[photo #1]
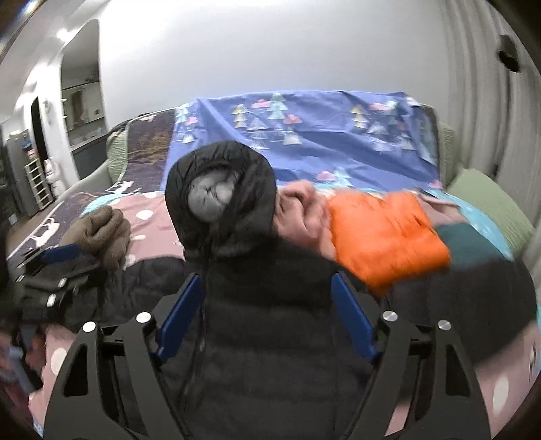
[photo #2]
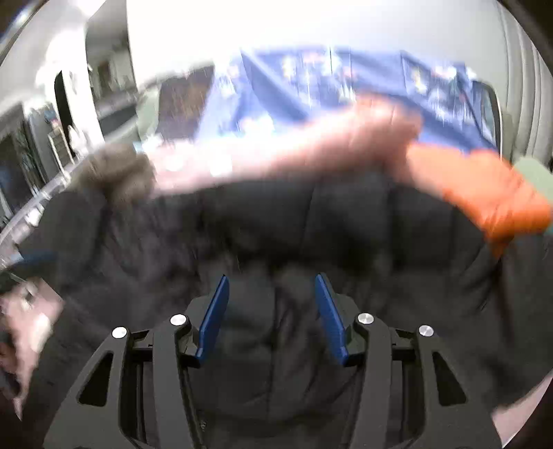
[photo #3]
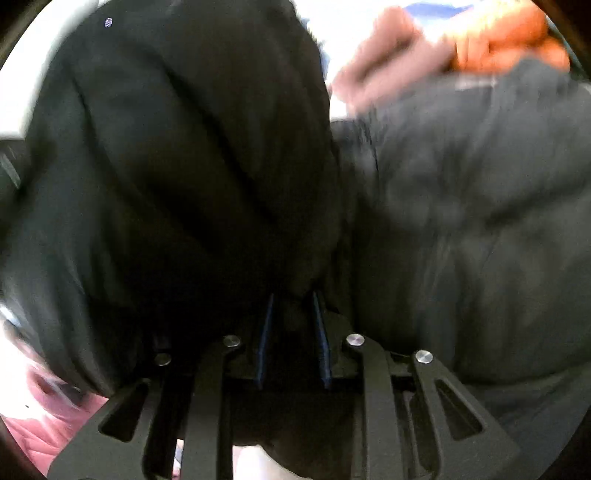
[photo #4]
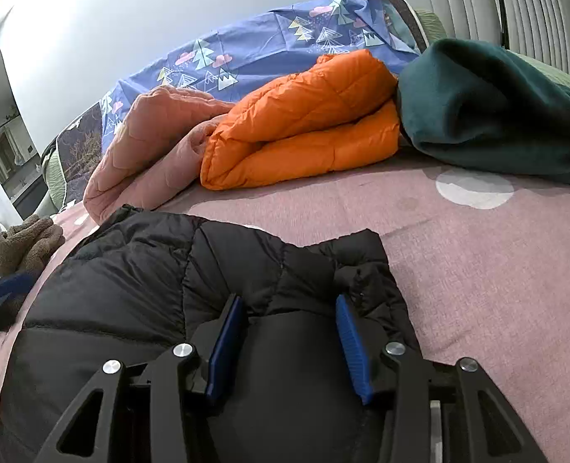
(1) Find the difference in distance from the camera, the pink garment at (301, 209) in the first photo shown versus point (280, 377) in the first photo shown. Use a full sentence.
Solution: Relative to the camera, the pink garment at (301, 209) in the first photo shown is deeper than point (280, 377) in the first photo shown by 12.9 cm.
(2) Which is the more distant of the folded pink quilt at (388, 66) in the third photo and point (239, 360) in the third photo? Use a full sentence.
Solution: When the folded pink quilt at (388, 66) in the third photo and point (239, 360) in the third photo are compared by camera distance, the farther is the folded pink quilt at (388, 66) in the third photo.
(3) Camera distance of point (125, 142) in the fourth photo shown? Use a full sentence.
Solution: Measured from the camera, point (125, 142) in the fourth photo shown is 27.5 cm away.
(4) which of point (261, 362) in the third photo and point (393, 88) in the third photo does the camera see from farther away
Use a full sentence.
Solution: Between point (261, 362) in the third photo and point (393, 88) in the third photo, the greater distance from the camera belongs to point (393, 88) in the third photo.
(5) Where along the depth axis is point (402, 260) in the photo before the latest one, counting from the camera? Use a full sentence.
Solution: The z-distance from the camera to point (402, 260) in the photo before the latest one is 11.5 cm.
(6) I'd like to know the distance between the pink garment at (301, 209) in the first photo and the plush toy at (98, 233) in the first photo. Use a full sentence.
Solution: The pink garment at (301, 209) in the first photo and the plush toy at (98, 233) in the first photo are 47.1 cm apart.
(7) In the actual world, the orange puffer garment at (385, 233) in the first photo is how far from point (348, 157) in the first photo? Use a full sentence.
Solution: Measured point to point, the orange puffer garment at (385, 233) in the first photo and point (348, 157) in the first photo are 67.1 cm apart.
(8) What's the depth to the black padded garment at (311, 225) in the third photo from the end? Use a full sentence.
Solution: The distance from the camera to the black padded garment at (311, 225) in the third photo from the end is 16.0 cm.
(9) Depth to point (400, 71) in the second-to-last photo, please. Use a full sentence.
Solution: The distance between the lens and point (400, 71) in the second-to-last photo is 22.8 cm.
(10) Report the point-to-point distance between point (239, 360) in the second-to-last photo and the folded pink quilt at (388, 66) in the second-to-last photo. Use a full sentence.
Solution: Between point (239, 360) in the second-to-last photo and the folded pink quilt at (388, 66) in the second-to-last photo, the distance is 37.7 cm.
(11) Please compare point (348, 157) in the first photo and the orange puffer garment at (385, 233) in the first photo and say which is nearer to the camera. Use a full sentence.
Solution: Of point (348, 157) in the first photo and the orange puffer garment at (385, 233) in the first photo, the lower depth value goes to the orange puffer garment at (385, 233) in the first photo.
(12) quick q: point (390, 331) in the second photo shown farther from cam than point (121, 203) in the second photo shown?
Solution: No.
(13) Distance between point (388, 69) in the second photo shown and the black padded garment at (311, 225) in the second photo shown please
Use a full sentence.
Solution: Going straight from point (388, 69) in the second photo shown to the black padded garment at (311, 225) in the second photo shown covers 89.3 cm.
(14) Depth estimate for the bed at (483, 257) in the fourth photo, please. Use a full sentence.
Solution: The z-distance from the camera to the bed at (483, 257) in the fourth photo is 10.8 cm.
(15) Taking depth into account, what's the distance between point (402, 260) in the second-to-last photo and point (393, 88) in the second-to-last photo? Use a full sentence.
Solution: The segment joining point (402, 260) in the second-to-last photo and point (393, 88) in the second-to-last photo has a length of 27.4 cm.
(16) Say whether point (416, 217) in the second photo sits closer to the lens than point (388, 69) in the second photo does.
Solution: Yes.
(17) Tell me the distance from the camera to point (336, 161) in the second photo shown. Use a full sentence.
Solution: The camera is separated from point (336, 161) in the second photo shown by 18.3 cm.
